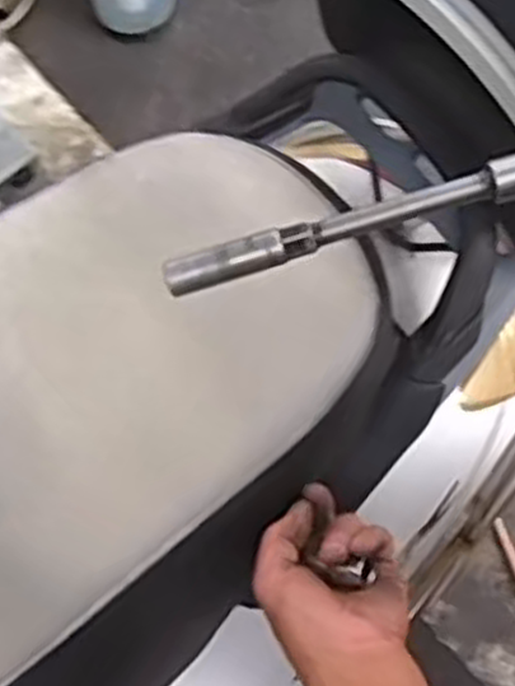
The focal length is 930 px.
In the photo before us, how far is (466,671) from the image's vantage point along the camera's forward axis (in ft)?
4.062

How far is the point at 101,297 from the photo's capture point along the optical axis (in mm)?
589

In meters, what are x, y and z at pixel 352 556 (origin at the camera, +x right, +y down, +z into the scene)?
(0.057, 0.127, 0.544)

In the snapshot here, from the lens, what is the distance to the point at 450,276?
2.218 feet

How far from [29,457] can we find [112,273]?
4.83 inches

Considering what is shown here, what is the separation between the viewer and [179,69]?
1564mm

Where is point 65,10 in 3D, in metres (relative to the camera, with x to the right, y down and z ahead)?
(-0.318, -0.560, 1.654)

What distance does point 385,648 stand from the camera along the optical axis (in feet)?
1.630

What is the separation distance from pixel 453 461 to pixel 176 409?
339mm

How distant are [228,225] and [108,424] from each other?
14.8 cm

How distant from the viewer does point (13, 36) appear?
162.3cm

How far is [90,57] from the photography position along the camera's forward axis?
1.607 meters

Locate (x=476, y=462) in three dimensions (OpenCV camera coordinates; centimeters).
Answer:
(19.5, 10.7, 80.9)

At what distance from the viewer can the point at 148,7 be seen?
1554mm

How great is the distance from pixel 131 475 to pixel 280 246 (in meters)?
0.243

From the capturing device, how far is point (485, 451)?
81.0 cm
